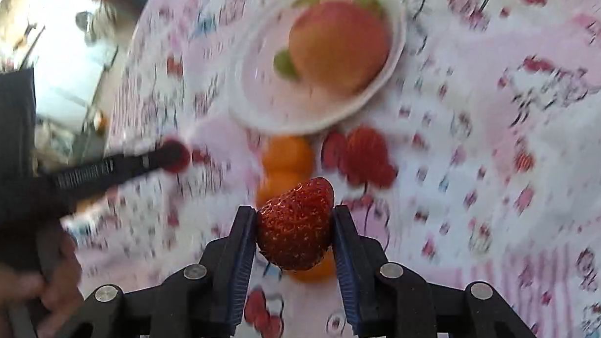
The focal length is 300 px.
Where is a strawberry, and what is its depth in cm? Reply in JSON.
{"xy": [293, 240], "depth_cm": 10.7}
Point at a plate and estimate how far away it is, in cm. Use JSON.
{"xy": [273, 105], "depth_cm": 31.0}
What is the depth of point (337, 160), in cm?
24.4
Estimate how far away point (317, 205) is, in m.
0.12
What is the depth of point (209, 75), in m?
0.38
